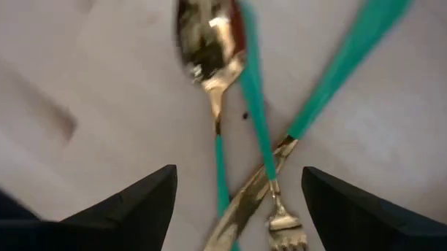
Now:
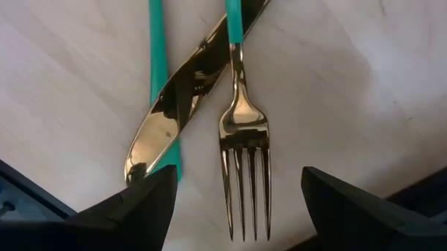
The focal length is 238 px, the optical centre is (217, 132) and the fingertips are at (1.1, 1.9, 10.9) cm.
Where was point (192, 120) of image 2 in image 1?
[245, 228]
